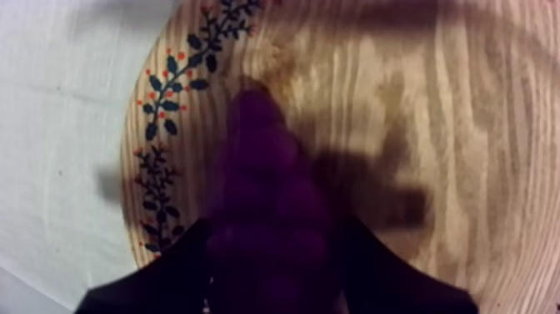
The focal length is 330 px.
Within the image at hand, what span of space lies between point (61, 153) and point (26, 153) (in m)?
0.034

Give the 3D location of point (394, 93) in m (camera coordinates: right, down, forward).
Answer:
(0.044, -0.027, 0.129)

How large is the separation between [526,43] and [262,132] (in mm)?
127

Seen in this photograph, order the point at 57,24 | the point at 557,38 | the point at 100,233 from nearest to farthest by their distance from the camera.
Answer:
1. the point at 557,38
2. the point at 57,24
3. the point at 100,233

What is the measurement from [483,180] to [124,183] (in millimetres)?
177

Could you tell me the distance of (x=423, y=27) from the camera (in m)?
0.119

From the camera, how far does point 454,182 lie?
13.9cm

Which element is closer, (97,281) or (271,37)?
(271,37)

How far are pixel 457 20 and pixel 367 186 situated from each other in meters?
0.084

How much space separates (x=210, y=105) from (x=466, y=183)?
0.402 ft

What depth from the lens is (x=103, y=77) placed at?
137 mm

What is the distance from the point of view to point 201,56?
0.126 m

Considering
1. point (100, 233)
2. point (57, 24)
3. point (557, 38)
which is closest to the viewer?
point (557, 38)

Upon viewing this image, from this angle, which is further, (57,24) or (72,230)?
(72,230)

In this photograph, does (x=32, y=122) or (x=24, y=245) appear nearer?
(x=32, y=122)

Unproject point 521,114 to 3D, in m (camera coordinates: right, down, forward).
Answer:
(0.111, -0.021, 0.125)

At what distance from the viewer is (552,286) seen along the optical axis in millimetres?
148

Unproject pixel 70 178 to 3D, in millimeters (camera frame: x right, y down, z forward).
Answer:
(-125, 11, 154)

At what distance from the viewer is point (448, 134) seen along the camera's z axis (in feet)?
0.434

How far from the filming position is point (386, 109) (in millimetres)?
132

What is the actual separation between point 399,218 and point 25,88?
219 mm

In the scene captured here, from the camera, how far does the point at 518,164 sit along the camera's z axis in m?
0.133

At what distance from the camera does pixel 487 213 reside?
0.464 feet
